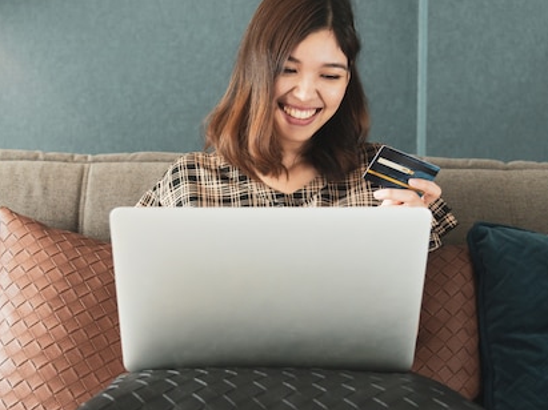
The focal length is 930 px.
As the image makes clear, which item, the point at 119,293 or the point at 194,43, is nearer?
the point at 119,293

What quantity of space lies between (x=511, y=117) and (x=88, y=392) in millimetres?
1627

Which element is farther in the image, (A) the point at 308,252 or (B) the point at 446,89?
(B) the point at 446,89

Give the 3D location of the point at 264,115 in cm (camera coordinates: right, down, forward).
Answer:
(-2, -17, 176)

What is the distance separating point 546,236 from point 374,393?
0.72 meters

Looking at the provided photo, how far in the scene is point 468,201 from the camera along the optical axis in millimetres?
1829

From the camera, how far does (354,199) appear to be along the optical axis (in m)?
1.78

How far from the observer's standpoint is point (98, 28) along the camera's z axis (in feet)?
9.03

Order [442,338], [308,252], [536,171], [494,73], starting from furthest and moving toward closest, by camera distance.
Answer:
[494,73]
[536,171]
[442,338]
[308,252]

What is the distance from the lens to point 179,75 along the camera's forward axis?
2.77 meters

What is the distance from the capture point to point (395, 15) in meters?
2.75

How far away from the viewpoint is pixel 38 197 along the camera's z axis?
71.6 inches

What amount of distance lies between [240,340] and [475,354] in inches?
25.2

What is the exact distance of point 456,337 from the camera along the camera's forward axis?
1.60 metres

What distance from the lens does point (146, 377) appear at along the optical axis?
1071mm

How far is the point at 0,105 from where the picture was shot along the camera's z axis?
2.77 m

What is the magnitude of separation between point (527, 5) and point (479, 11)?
0.45ft

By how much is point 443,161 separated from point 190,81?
1090mm

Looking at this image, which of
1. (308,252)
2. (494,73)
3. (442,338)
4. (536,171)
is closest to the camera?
(308,252)

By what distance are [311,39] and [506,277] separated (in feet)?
1.87

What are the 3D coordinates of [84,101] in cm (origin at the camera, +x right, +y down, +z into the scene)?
(-57, -31, 276)

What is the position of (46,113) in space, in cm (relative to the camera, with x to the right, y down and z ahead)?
(-68, -27, 276)

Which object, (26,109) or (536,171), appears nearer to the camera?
(536,171)
